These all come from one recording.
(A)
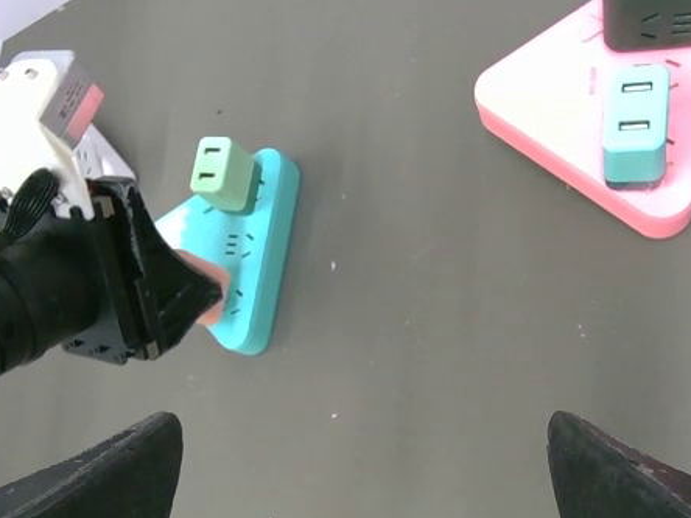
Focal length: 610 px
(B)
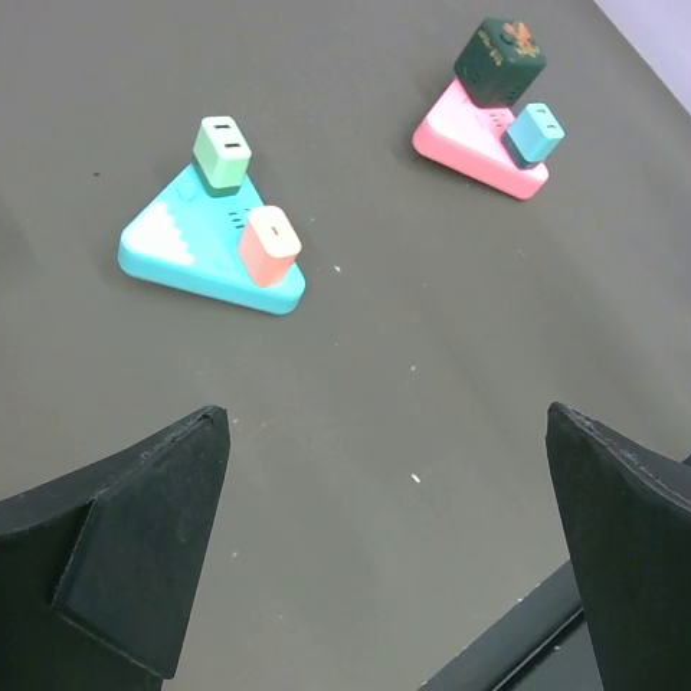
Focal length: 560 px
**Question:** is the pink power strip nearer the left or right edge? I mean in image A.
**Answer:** right

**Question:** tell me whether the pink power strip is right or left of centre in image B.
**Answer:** right

